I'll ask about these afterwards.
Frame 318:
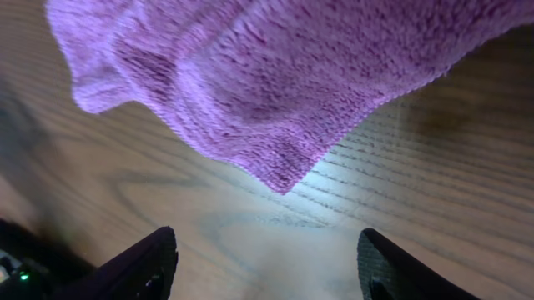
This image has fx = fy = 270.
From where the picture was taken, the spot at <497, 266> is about 12 centimeters away.
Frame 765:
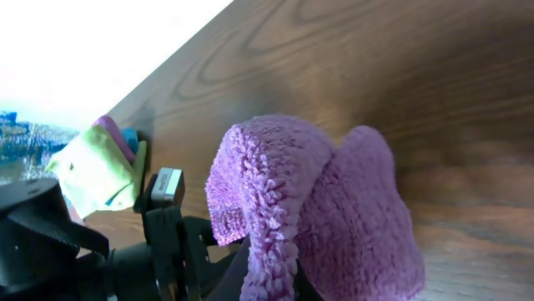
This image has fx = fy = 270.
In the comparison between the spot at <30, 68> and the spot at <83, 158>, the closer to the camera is the spot at <83, 158>.
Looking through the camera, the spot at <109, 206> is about 55 centimeters away.
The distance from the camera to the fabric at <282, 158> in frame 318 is 14 centimeters.
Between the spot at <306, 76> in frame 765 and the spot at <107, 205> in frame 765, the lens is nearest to the spot at <306, 76> in frame 765.
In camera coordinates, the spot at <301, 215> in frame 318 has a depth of 16 centimeters.
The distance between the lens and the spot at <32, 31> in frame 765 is 56 centimeters.
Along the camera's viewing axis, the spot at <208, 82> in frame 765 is 42 centimeters out.
